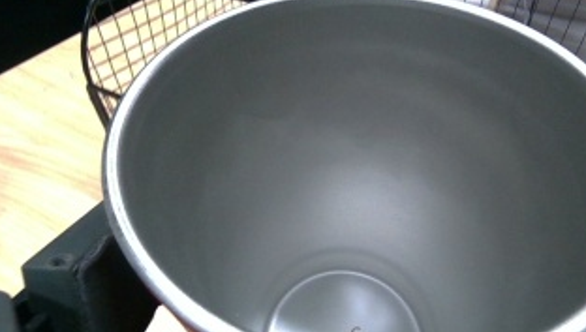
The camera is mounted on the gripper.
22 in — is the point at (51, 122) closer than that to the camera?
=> Yes
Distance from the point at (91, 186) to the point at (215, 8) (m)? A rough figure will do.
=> Approx. 0.35 m
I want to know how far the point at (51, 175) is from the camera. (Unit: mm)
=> Approx. 373 mm
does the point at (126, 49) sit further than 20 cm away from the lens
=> Yes
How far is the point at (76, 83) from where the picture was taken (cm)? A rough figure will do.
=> Approx. 47 cm
